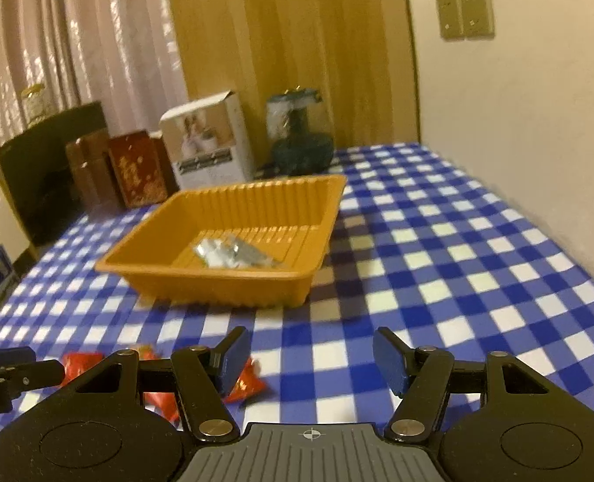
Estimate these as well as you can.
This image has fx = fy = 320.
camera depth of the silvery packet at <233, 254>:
373 millimeters.
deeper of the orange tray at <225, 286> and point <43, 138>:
Point <43, 138>.
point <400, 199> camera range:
485 millimeters.
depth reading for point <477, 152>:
484 millimeters.
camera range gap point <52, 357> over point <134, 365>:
221 millimeters.
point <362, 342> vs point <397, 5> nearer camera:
Point <362, 342>.
